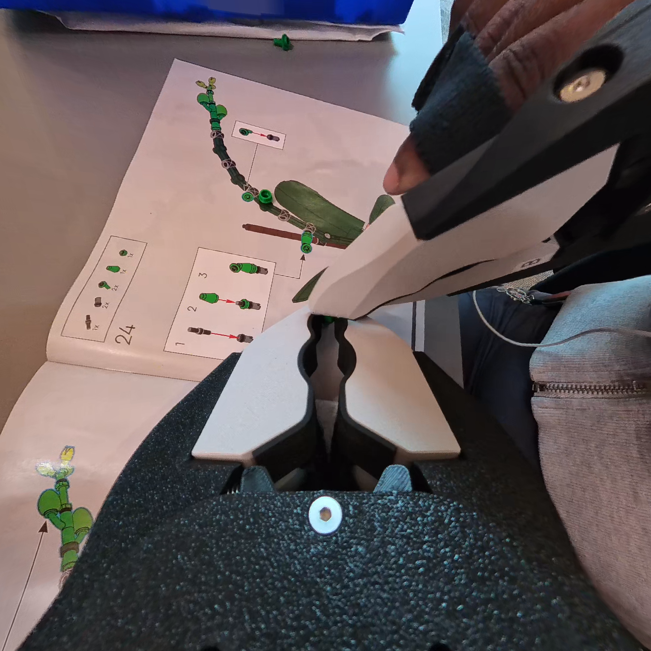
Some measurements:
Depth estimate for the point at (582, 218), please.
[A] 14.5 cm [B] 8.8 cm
[B]
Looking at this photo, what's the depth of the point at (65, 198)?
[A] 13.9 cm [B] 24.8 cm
[A]
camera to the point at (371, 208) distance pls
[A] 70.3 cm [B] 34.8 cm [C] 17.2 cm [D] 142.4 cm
[C]
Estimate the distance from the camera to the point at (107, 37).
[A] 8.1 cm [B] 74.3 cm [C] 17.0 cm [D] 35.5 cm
[C]
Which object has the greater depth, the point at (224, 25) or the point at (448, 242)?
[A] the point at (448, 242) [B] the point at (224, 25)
[B]
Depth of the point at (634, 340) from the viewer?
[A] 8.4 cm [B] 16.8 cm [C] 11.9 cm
[B]
